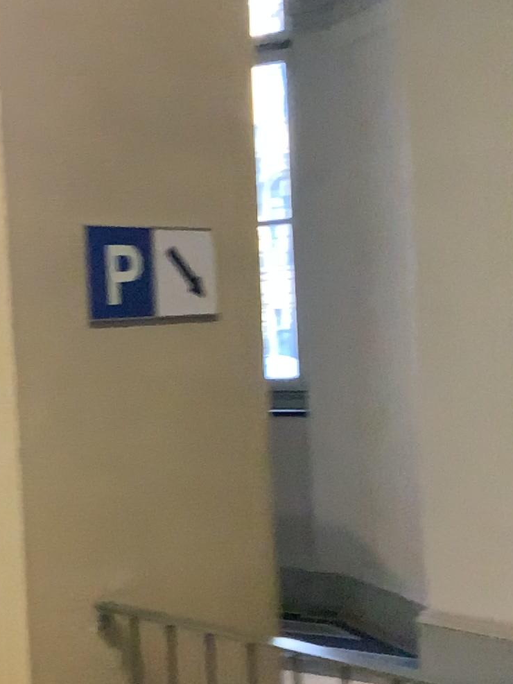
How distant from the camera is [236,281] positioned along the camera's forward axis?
2.82 metres

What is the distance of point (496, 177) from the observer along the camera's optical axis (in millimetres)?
4508

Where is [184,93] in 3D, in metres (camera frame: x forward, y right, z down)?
(2.68, -0.18, -0.60)

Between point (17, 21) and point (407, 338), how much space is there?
2820mm

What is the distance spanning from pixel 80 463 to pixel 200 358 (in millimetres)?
460

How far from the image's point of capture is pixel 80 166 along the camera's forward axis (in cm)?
241

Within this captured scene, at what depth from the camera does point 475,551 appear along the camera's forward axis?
463 centimetres

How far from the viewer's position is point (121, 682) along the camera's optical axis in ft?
8.11

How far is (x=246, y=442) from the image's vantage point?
9.28ft

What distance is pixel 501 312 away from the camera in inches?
179

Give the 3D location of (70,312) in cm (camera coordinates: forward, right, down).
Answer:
(239, -41, -6)

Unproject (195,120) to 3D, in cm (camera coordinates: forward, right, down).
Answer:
(271, -15, -54)

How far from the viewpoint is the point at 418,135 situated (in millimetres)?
4695

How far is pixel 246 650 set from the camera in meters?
2.83
